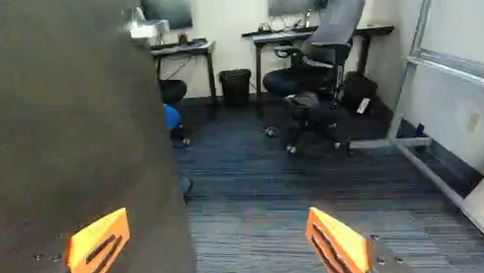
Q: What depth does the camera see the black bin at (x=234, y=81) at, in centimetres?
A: 273.8 centimetres
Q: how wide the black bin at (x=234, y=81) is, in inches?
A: 12.1 inches
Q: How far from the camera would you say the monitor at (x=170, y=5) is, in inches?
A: 95.9 inches
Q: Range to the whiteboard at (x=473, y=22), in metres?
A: 0.969 metres
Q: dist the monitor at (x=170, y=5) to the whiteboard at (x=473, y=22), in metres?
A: 2.389 metres
